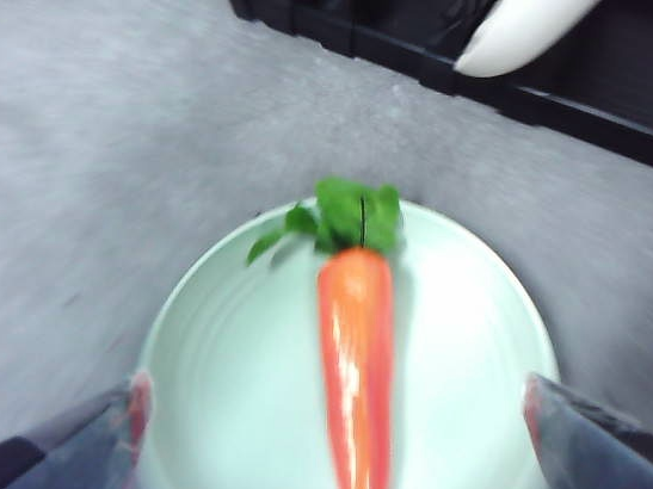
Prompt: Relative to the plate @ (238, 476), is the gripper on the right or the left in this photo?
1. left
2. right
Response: 2

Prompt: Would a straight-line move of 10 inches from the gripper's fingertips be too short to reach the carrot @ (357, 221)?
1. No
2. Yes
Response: 1

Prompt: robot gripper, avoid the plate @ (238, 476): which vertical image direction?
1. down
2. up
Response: 2

